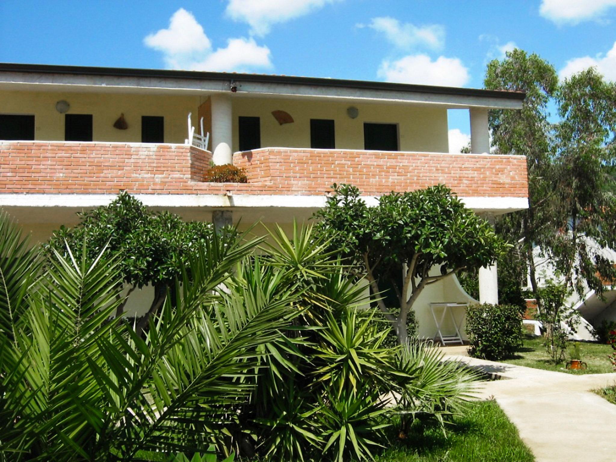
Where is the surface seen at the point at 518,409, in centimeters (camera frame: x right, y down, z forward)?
(291, 247, 927)

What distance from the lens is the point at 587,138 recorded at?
24.3m

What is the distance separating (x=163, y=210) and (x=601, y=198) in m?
15.6

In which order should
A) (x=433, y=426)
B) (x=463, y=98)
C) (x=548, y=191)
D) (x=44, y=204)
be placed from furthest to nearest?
(x=548, y=191)
(x=463, y=98)
(x=44, y=204)
(x=433, y=426)

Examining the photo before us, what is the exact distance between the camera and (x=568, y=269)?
22609mm

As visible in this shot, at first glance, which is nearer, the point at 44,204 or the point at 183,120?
the point at 44,204

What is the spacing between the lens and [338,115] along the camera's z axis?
711 inches

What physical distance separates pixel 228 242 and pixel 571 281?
20952 millimetres

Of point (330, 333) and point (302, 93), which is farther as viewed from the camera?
point (302, 93)

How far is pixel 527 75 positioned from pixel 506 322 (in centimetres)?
1347

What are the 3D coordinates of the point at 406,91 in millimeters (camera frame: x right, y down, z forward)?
(2316, -3261, 15742)

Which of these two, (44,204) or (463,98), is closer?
(44,204)

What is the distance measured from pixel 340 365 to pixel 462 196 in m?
9.57

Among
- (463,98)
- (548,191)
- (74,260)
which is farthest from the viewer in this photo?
(548,191)

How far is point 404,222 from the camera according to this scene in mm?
11039

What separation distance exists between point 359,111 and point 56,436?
15477mm

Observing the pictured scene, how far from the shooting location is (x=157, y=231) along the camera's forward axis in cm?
1056

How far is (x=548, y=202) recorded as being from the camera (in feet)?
75.3

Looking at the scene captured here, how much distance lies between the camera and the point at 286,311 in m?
4.72

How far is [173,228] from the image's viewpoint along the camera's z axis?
35.7ft

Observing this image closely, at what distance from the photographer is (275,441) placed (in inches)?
241

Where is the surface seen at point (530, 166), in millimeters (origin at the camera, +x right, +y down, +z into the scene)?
(8002, -2310, 24156)

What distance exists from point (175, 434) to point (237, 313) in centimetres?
93
